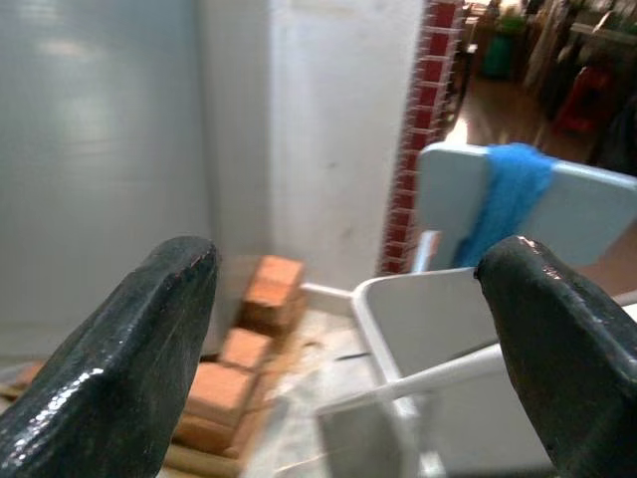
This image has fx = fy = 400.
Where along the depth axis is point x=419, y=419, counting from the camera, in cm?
42.0 cm

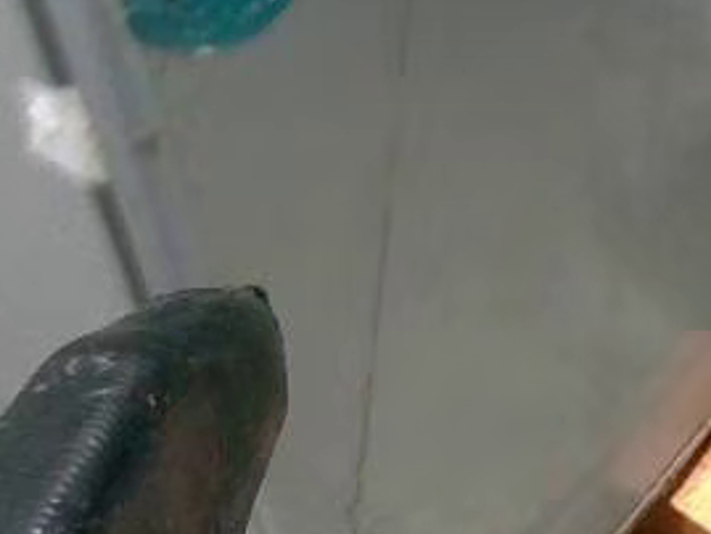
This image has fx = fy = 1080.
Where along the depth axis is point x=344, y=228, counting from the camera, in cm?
42.9 cm

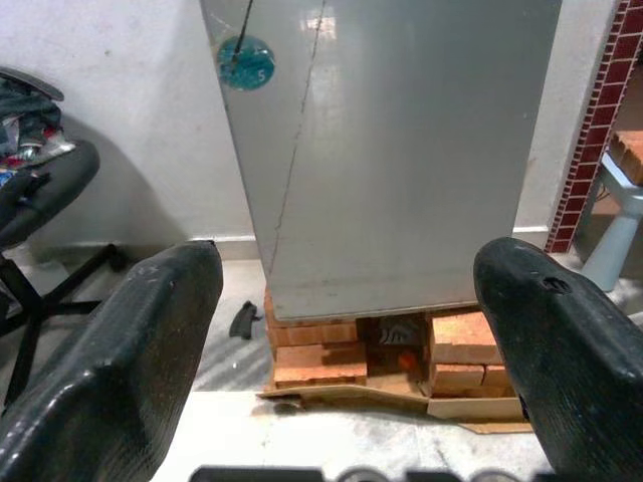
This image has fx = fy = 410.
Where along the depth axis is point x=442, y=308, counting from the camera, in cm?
82.1 cm

